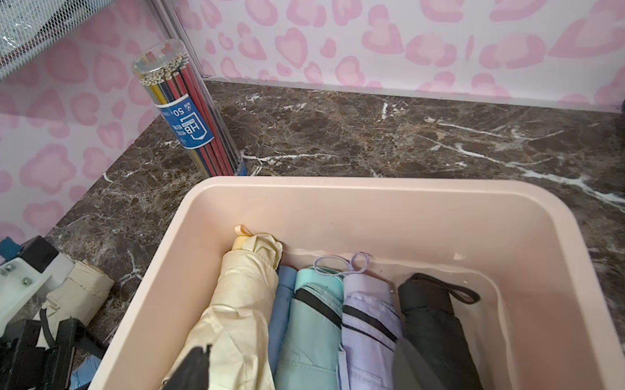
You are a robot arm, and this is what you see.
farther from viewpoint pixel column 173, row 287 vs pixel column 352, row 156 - Pixel column 352, row 156.
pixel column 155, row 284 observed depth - 22.9 cm.
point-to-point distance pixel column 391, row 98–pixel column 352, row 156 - 13.8 cm.
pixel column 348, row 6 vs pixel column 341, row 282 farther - Pixel column 348, row 6.
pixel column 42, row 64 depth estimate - 47.6 cm.
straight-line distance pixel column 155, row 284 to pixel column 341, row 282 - 17.6 cm.
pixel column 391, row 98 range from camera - 53.2 cm.
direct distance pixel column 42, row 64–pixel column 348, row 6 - 53.0 cm.
